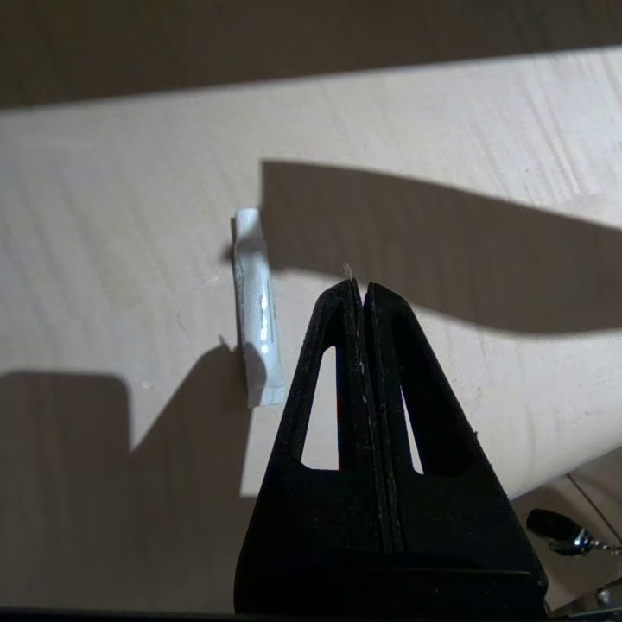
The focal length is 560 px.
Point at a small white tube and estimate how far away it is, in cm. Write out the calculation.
Position in the image: (251, 253)
Edge pixels: (246, 209), (267, 404)
Apparent size = sqrt((267 - 246)^2 + (404 - 209)^2) = 196 px
Actual size ≈ 7.4 cm
Distance from the camera = focal length * actual size / apparent size = 560 * 7.4 / 196 = 21.1 cm
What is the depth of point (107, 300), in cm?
19.9
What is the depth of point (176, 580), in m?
0.19
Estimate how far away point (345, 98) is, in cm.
24.5
